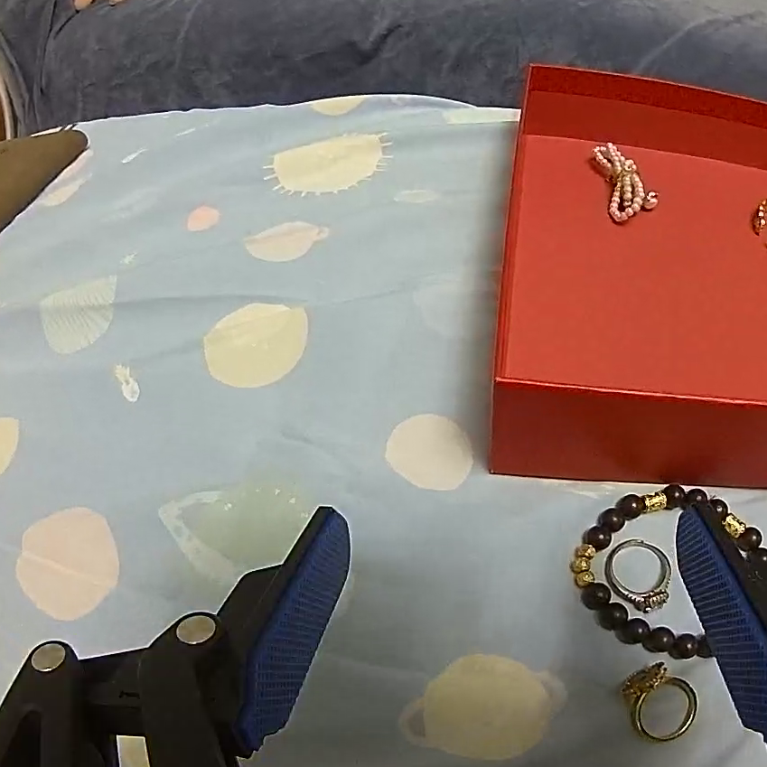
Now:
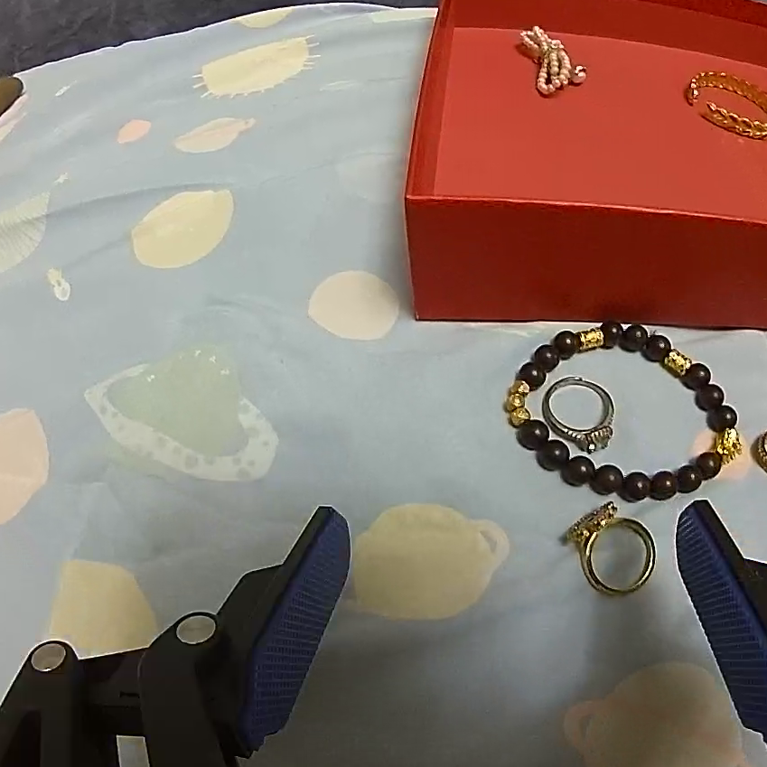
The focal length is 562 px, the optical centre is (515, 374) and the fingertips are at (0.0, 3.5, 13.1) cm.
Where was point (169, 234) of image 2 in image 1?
[242, 348]
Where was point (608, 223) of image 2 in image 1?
[679, 406]
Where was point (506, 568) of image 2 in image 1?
[561, 715]
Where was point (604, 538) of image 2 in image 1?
[653, 694]
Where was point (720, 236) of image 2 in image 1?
out of view
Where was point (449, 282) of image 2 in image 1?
[524, 446]
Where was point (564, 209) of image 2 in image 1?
[639, 396]
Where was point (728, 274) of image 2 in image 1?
out of view
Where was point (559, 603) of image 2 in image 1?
[606, 746]
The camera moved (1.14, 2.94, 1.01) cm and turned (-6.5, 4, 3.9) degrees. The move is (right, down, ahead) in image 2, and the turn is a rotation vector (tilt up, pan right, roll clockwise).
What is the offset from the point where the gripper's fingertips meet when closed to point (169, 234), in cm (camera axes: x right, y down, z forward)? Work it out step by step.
Match in image 1: (242, 348)
Lens distortion: too large to triangulate
Depth ~ 18.4 cm
Right of the camera ~ -13.5 cm
Down from the camera ~ -5.5 cm
Offset = (right, down, depth) - fingertips = (-13.5, -5.5, 18.4) - (0.0, 3.5, 13.1) = (-13.5, -9.0, 5.3) cm
If I closed now, would that point be between the fingertips? no
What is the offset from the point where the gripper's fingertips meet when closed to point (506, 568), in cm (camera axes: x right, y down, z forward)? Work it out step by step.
Match in image 1: (561, 715)
Lens distortion: too large to triangulate
Depth ~ 13.5 cm
Right of the camera ~ -0.2 cm
Down from the camera ~ 4.9 cm
Offset = (right, down, depth) - fingertips = (-0.2, 4.9, 13.5) - (0.0, 3.5, 13.1) = (-0.2, 1.4, 0.4) cm
If I closed now, would that point be between the fingertips? maybe
